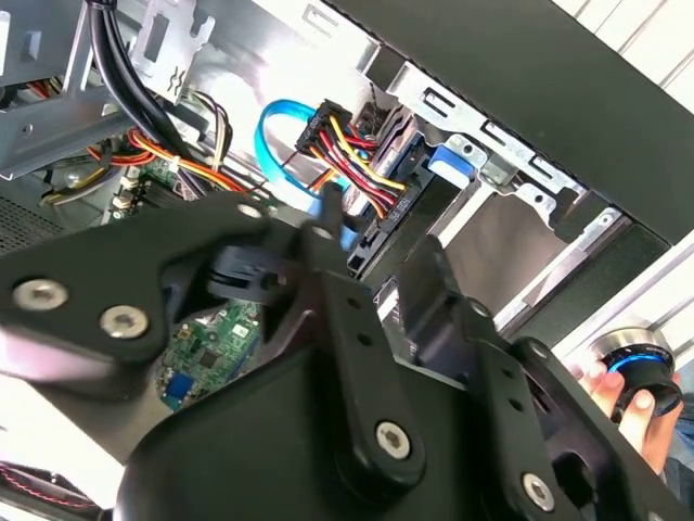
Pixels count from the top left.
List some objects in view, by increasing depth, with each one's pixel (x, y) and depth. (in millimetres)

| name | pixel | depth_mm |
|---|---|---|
| metal drive bracket | [416, 90] | 145 |
| black cable bundle | [111, 56] | 189 |
| metal drive bracket | [36, 135] | 209 |
| metal drive bracket | [164, 51] | 249 |
| green circuit board | [159, 169] | 333 |
| green circuit board | [207, 354] | 424 |

